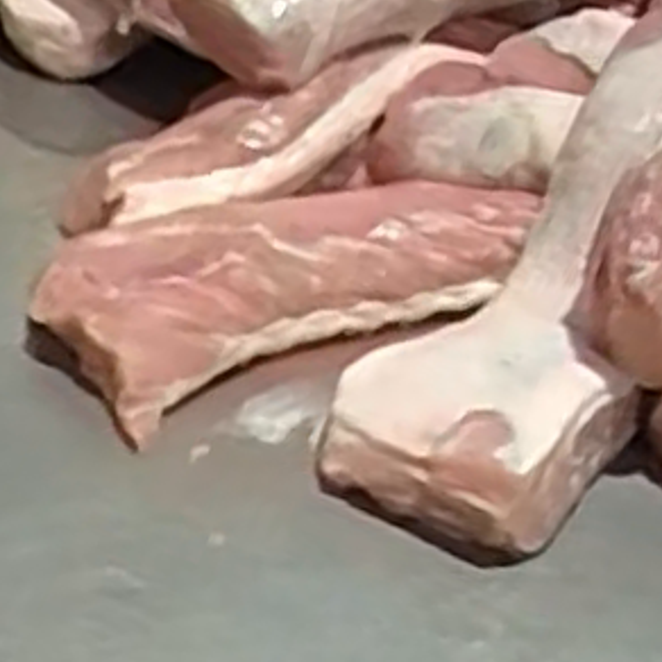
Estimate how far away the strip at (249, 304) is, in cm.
88.4
